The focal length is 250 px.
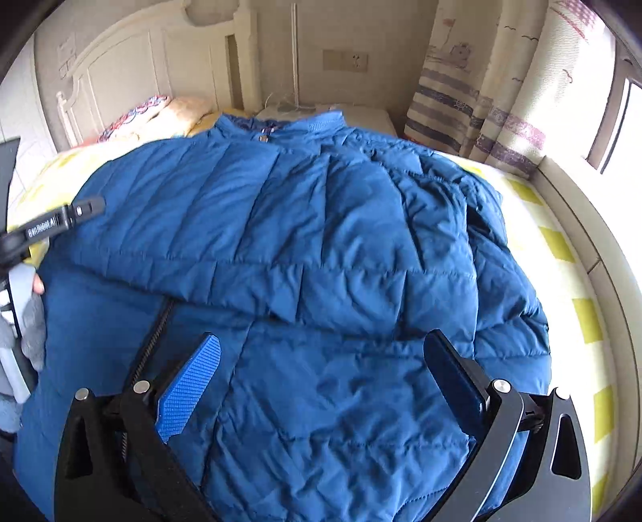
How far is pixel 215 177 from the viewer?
0.171 meters

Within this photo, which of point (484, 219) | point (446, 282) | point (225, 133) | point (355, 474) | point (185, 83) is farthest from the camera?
point (185, 83)

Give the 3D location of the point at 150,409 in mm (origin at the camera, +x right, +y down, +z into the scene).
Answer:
(-54, 45, 54)

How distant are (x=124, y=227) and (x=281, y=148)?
152 mm

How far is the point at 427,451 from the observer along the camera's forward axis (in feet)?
0.290

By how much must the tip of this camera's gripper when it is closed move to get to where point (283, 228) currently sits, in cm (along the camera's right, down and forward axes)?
(-2.4, -5.8, 1.1)

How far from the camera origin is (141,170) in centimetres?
19.0

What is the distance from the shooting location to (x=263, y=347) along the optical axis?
0.401 ft

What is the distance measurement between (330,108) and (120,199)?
2.637ft

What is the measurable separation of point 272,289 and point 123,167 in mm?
238

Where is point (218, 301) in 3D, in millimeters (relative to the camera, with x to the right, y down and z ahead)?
(-57, 19, 126)

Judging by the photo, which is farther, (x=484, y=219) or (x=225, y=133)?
(x=225, y=133)

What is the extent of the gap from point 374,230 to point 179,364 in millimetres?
115

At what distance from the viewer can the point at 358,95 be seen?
2.727ft

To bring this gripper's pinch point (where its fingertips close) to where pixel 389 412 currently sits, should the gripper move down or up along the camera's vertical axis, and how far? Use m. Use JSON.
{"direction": "down", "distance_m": 0.037}

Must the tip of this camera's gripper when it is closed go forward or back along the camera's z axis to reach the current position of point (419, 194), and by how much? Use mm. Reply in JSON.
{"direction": "forward", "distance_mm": 21}

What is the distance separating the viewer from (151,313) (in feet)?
0.458

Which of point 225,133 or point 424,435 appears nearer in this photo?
point 424,435

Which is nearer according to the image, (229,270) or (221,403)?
(221,403)

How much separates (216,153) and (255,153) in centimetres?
4.0

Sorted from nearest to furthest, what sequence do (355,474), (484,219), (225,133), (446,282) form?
(355,474)
(446,282)
(484,219)
(225,133)

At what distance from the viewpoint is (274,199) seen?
15.4 centimetres

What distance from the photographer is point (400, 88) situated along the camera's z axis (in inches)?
30.58

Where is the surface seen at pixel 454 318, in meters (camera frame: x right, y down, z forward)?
(0.069, 0.027, 0.116)

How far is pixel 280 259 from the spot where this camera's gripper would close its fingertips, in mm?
47

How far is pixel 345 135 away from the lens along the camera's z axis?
28.2 cm

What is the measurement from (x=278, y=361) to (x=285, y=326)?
0.069 ft
